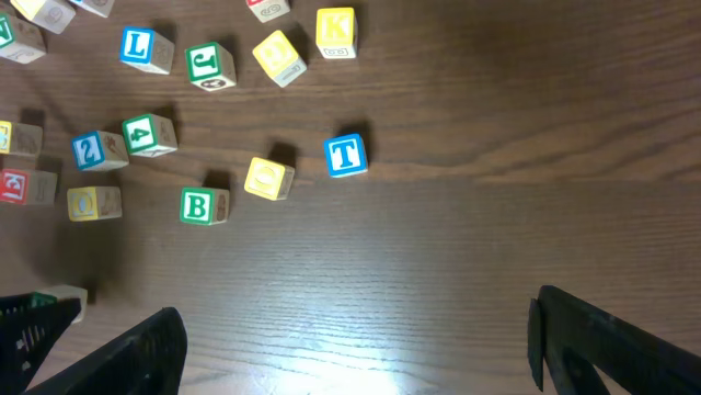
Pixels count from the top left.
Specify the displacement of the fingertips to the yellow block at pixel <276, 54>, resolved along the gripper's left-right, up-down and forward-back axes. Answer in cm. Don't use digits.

six centimetres left, six centimetres up and twenty-four centimetres forward

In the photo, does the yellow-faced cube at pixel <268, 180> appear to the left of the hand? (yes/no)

yes

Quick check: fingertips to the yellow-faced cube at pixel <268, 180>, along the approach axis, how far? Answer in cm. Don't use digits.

twenty centimetres

